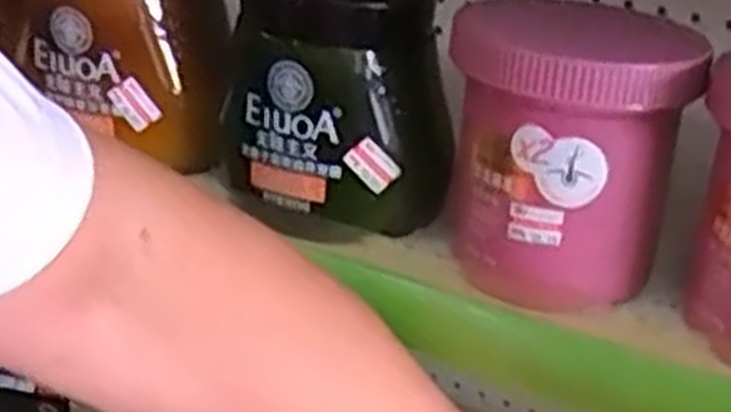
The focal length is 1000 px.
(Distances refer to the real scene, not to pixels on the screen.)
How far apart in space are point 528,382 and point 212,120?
224 millimetres

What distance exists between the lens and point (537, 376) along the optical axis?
41.3 cm

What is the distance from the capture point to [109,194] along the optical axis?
331 millimetres

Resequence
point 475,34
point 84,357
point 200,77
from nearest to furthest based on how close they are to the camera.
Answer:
point 84,357, point 475,34, point 200,77

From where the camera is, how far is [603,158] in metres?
0.398

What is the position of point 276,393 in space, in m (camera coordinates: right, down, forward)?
(-0.032, 0.068, 0.365)

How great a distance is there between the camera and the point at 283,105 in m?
0.461

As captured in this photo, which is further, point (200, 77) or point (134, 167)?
point (200, 77)

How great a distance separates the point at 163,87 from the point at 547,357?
24.4cm

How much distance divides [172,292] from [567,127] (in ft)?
0.541

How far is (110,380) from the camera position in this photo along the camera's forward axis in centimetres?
34.6

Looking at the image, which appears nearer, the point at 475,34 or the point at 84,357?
the point at 84,357

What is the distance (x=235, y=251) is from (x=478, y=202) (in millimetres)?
129

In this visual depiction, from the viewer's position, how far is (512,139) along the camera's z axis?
40.9 cm

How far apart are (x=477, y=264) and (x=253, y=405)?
0.428 feet

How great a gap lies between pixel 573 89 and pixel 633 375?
0.389 feet

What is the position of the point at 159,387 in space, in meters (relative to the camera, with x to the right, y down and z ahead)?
(-0.069, 0.062, 0.350)

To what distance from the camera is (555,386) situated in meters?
0.412

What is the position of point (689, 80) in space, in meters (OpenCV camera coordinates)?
(0.129, -0.050, 0.388)

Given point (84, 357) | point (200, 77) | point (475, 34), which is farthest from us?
point (200, 77)

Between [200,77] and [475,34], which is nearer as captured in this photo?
[475,34]

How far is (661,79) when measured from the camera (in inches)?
15.11

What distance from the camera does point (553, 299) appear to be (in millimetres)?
432
